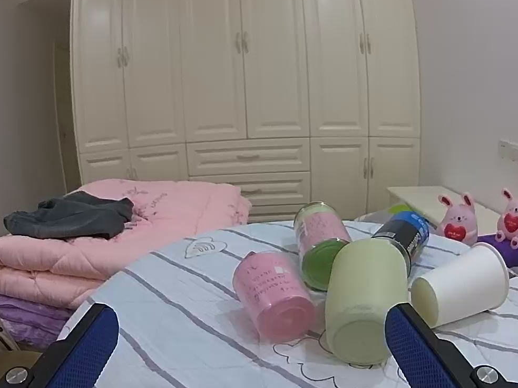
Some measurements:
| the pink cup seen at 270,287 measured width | 0.055m |
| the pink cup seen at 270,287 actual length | 0.088m |
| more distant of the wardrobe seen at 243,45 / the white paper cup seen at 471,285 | The wardrobe |
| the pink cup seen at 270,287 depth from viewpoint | 0.273m |
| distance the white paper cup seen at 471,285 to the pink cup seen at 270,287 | 0.188m |
